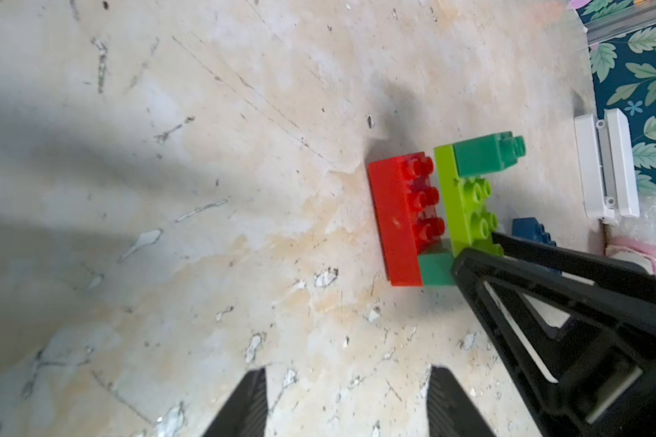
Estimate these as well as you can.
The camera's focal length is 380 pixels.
the red brick at (401, 220) left/right from fingers: right 2.5 cm
the lime-green brick at (469, 208) left/right from fingers: right 5.3 cm
the small dark-green brick at (434, 269) left/right from fingers: right 4.0 cm
remaining stroke from the fingertips to the red brick at (401, 220): 10.3 cm
tool tip to the lime-green brick at (469, 208) along axis: 8.6 cm
the small dark-green brick at (434, 269) forward separation from the jaw tips along the gripper's axis: 8.5 cm
